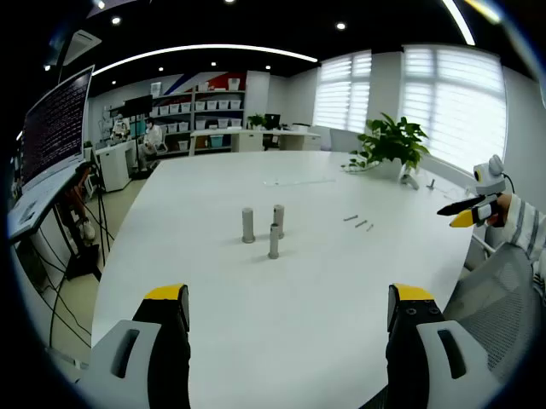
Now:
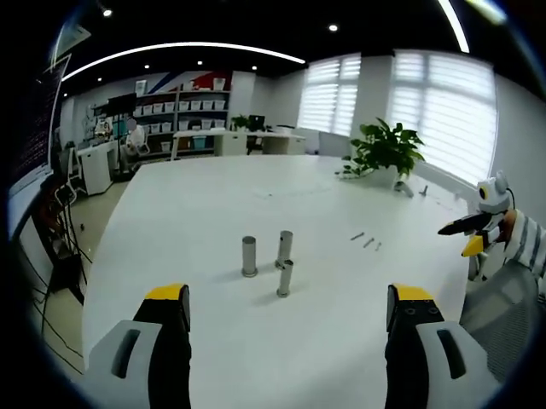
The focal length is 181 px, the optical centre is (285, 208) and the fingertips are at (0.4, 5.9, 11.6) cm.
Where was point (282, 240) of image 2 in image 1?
[275, 212]
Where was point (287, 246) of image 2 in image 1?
[280, 218]
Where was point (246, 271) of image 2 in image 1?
[245, 238]
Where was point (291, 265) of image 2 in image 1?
[283, 235]
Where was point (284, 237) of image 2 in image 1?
[277, 209]
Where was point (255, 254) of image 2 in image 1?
[252, 224]
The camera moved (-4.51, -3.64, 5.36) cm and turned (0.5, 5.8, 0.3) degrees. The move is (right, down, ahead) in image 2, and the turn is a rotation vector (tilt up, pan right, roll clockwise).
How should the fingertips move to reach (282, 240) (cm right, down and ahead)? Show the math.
In image 1: (275, 212)
Lens distortion: small
Corrected for the turn = (275, 212) rotated by (-0.5, -5.8, -0.3) degrees = (256, 214)
Disparity in x = 256 − 282 = -26 px
Pixels from centre = 256 − 285 = -29 px
Depth = (focal length × move right − pixels from centre × move ahead) / disparity = (181 × (-4.51) − (-29) × 5.36) / (-26) = (-816.31 − (-155.44)) / (-26) = -660.87 / (-26) = 25.4 cm
Right of the camera ≈ -0.3 cm
Down from the camera ≈ 4.6 cm
Offset = (right, down, depth) − fingertips = (-0.3, 4.6, 25.4) − (0.4, 5.9, 11.6) = (-0.7, -1.3, 13.8) cm
Between the fingers? no
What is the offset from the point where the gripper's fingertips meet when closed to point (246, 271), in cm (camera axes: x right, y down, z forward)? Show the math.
In image 1: (245, 238)
Lens distortion: too large to triangulate
Estimated depth ≈ 25.7 cm
Right of the camera ≈ -5.9 cm
Down from the camera ≈ 9.5 cm
Offset = (right, down, depth) − fingertips = (-5.9, 9.5, 25.7) − (0.4, 5.9, 11.6) = (-6.3, 3.6, 14.1) cm
Between the fingers? no
